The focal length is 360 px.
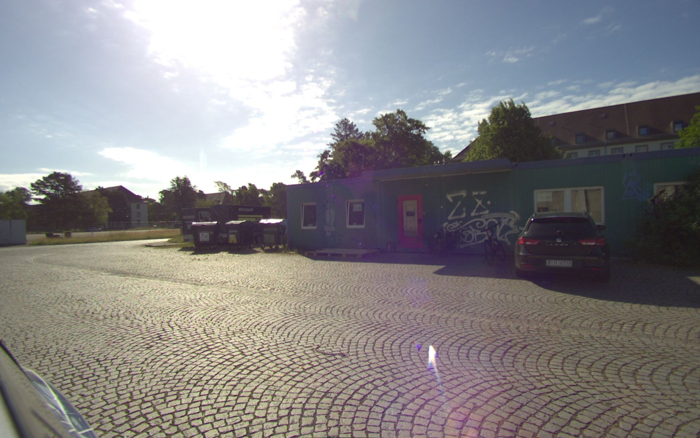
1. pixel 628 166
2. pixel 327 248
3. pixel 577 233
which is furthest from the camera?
pixel 327 248

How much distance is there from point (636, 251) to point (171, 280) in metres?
12.9

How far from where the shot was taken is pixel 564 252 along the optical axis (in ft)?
23.0

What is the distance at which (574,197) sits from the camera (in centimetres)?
1125

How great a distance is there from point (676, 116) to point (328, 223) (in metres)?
65.4

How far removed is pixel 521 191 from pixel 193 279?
34.1 ft

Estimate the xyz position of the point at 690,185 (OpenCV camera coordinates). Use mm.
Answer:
(10400, -952, 10924)

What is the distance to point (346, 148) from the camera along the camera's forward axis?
1508 inches

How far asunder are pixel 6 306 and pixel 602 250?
11.3 meters

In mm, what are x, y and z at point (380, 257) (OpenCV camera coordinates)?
(1250, 1342, 12673)

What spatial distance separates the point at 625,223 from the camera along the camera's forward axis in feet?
34.3

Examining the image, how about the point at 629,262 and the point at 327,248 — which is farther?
the point at 327,248

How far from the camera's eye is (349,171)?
41.1 meters

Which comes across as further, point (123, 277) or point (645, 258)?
point (123, 277)

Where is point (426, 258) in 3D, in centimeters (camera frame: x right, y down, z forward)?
(270, 129, 1198)

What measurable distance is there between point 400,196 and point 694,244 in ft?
27.4

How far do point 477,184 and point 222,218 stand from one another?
14.4 m

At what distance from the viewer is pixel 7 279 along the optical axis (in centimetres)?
1061

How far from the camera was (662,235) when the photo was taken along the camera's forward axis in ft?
31.0

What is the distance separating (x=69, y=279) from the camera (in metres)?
10.5

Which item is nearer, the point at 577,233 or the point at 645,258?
the point at 577,233

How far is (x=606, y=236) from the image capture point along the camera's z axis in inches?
272

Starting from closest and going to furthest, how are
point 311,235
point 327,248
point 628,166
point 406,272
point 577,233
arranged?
point 577,233, point 406,272, point 628,166, point 327,248, point 311,235
